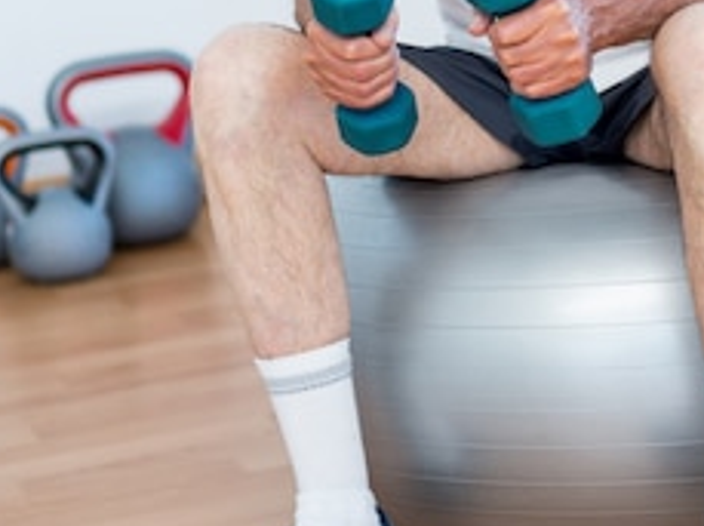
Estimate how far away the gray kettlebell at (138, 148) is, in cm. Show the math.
Edge pixels: (123, 53), (123, 247)
Physical span ≈ 32.0 cm
Span in pixels = 247 - 53 = 194 px
Focal length ≈ 2240 px
Depth = focal length * physical span / span in pixels = 2240 * 32.0 / 194 = 369.5 cm
